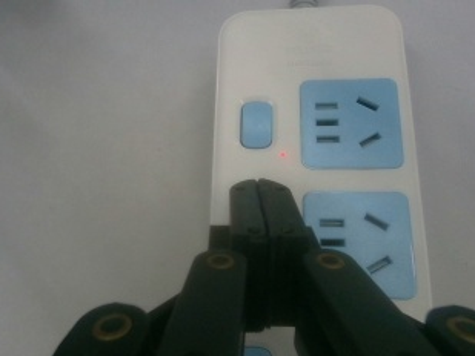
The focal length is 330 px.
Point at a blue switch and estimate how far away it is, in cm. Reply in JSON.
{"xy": [255, 111], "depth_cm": 12.1}
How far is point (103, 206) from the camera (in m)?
0.150
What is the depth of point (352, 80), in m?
0.119
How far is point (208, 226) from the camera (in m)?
0.143
